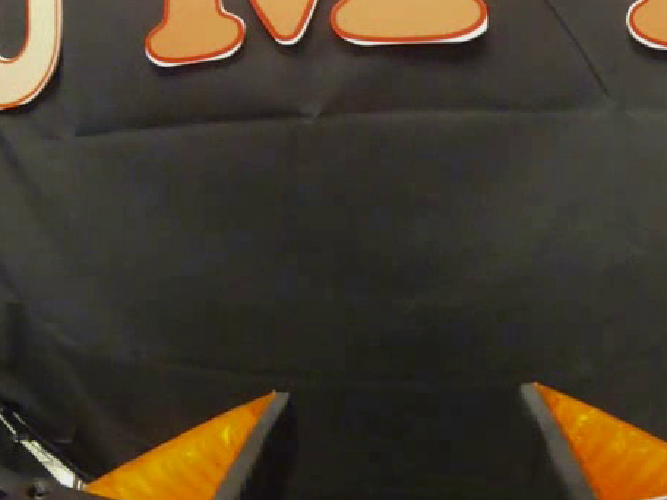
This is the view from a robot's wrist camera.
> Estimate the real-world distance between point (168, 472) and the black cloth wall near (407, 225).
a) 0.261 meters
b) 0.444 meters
b)
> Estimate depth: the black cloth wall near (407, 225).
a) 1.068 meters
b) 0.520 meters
b)
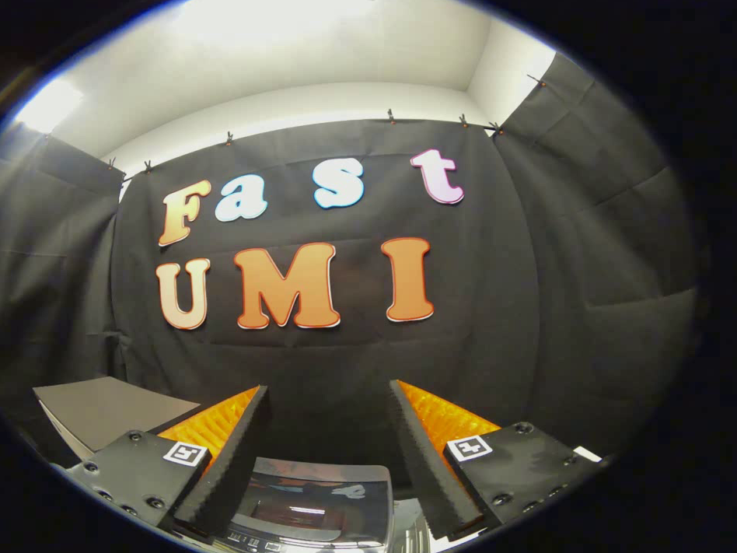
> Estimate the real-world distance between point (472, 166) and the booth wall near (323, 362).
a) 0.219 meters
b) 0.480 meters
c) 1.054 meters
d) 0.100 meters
c)
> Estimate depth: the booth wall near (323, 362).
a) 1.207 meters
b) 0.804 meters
b)
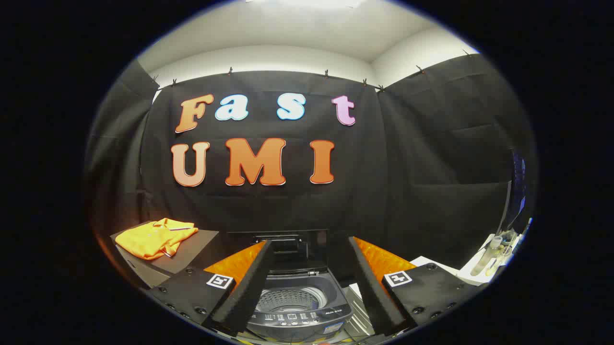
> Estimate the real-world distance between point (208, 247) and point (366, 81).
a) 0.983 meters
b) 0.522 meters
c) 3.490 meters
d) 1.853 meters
d)
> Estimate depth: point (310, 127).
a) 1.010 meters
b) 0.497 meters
a)
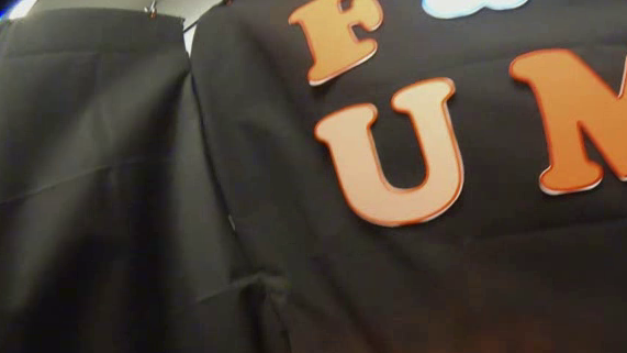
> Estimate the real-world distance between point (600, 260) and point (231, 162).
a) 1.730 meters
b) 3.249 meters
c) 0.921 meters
c)
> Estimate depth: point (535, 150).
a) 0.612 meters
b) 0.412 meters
a)
